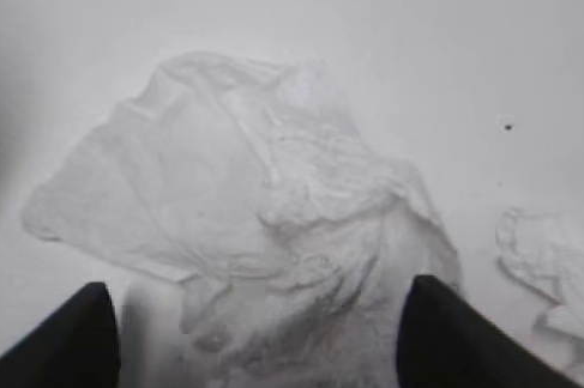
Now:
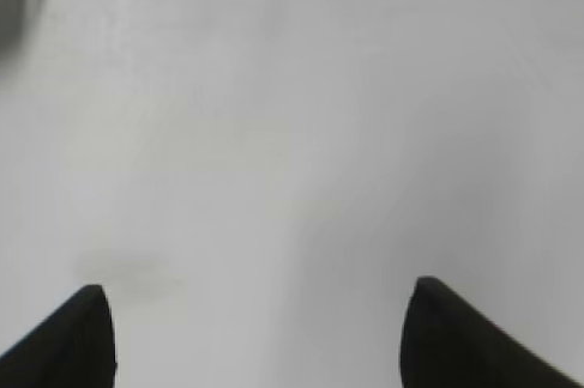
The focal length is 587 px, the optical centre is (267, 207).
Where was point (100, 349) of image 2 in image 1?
on the gripper
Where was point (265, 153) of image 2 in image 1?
out of view
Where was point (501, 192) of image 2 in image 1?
out of view
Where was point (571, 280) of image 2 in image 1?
out of view
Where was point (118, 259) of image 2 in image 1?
out of view
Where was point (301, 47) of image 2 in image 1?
out of view
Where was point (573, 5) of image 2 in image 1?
out of view
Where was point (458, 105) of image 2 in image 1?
out of view
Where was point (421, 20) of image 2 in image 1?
out of view
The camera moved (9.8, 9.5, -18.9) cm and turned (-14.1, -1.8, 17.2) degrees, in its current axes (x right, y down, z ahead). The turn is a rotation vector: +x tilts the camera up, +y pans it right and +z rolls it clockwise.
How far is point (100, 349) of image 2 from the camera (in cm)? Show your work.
Match in image 1: it moves with the camera, so can't triangulate
Depth by eye ≈ 10.8 cm
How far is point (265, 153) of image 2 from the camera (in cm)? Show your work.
Match in image 1: out of view, so can't triangulate
Depth by eye ≈ 32.8 cm
